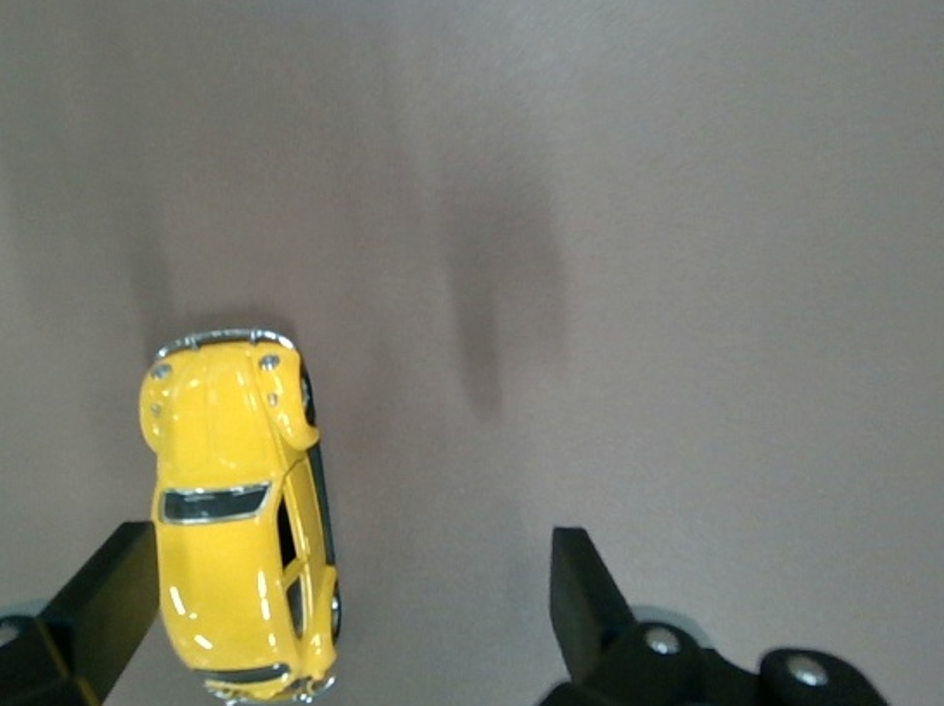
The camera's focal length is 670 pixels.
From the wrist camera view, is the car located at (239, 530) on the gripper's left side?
yes
